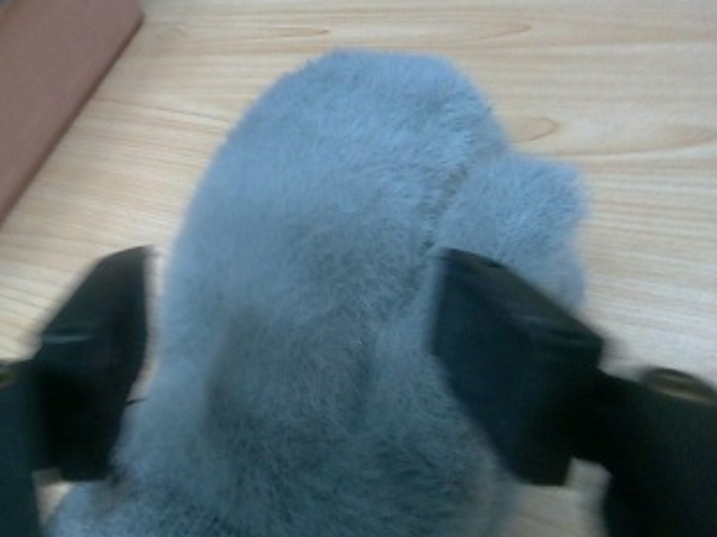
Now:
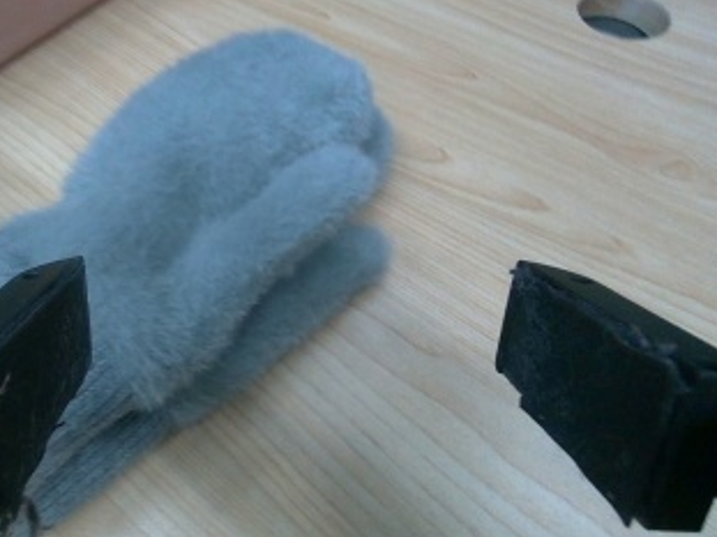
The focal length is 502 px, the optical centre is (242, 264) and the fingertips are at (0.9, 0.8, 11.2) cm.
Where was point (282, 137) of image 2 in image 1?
[416, 177]
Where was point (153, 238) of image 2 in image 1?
[335, 384]
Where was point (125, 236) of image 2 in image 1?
[305, 401]
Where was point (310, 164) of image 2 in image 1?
[482, 198]
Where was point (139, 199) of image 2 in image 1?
[299, 339]
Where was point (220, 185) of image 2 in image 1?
[378, 273]
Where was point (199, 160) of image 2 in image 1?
[341, 251]
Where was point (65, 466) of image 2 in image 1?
out of view
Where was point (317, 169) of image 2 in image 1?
[501, 201]
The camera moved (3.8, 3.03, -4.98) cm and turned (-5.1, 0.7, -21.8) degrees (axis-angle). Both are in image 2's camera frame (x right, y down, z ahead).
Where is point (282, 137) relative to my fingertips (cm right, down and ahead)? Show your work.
Match in image 1: (416, 177)
Lens distortion: small
With the camera's turn undone = (416, 177) rotated by (5.1, -0.7, 21.8) degrees = (440, 203)
Disparity in x = 440 − 282 = 158 px
Pixels from centre = 440 − 242 = 198 px
Depth = (focal length × move right − pixels from centre × move ahead) ÷ disparity = (502 × 3.8 − 198 × (-4.98)) ÷ 158 = (1907.6 − (-986.04)) ÷ 158 = 2893.64 ÷ 158 = 18.3 cm
Right of the camera = (x − centre x) × depth ÷ focal length = (282 − 242) × 18.3 ÷ 502 = 1.5 cm
Down from the camera = (y − centre y) × depth ÷ focal length = (137 − 264) × 18.3 ÷ 502 = -4.6 cm
Offset = (right, down, depth) − fingertips = (1.5, -4.6, 18.3) − (0.9, 0.8, 11.2) = (0.6, -5.4, 7.1) cm
Between the fingers? no
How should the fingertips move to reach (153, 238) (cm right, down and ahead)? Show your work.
Match in image 1: (335, 384)
Lens distortion: small
With the camera's turn undone = (335, 384) rotated by (5.1, -0.7, 21.8) degrees = (285, 363)
Disparity in x = 285 − 153 = 132 px
Pixels from centre = 285 − 242 = 43 px
Depth = (focal length × move right − pixels from centre × move ahead) ÷ disparity = (502 × 3.8 − 43 × (-4.98)) ÷ 132 = (1907.6 − (-214.14)) ÷ 132 = 2121.74 ÷ 132 = 16.1 cm
Right of the camera = (x − centre x) × depth ÷ focal length = (153 − 242) × 16.1 ÷ 502 = -2.9 cm
Down from the camera = (y − centre y) × depth ÷ focal length = (238 − 264) × 16.1 ÷ 502 = -0.8 cm
Offset = (right, down, depth) − fingertips = (-2.9, -0.8, 16.1) − (0.9, 0.8, 11.2) = (-3.8, -1.6, 4.9) cm
Between the fingers? no
